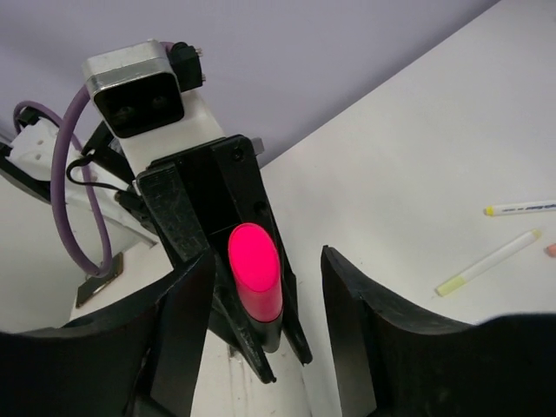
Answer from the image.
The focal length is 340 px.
Weighing the marker seen at (530, 236) against the bright pink cap seen at (252, 249) for camera distance, the nearer is the bright pink cap.
The span of the bright pink cap seen at (252, 249) from edge to edge is 1.7 cm.
